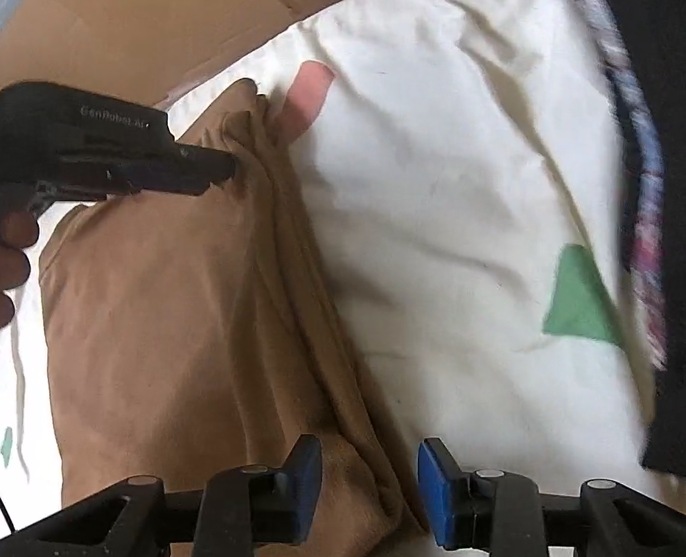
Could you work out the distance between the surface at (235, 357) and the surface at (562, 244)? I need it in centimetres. Just about 15.3 centimetres.
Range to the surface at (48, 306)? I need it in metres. Roughly 0.392 metres from the viewpoint.
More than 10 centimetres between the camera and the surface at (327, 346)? yes
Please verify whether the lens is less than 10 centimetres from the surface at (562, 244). no
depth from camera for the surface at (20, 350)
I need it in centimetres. The surface at (20, 350) sits about 49.3 centimetres away.
